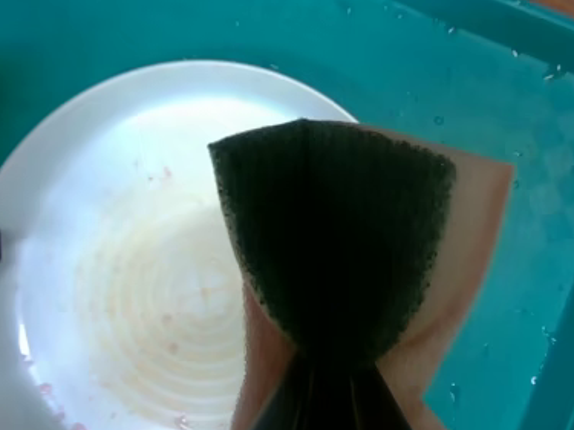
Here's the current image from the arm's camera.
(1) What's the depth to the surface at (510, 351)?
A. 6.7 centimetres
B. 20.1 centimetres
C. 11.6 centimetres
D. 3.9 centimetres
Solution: B.
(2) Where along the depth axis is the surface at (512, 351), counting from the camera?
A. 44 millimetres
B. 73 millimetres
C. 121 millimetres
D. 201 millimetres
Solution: D.
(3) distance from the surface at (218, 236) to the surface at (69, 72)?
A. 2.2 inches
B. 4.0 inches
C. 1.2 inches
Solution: B.
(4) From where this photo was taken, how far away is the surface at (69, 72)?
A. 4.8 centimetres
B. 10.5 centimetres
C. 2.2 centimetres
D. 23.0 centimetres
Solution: D.
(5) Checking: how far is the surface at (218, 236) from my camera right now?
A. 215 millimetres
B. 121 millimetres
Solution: A.
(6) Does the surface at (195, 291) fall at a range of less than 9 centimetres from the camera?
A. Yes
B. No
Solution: B.
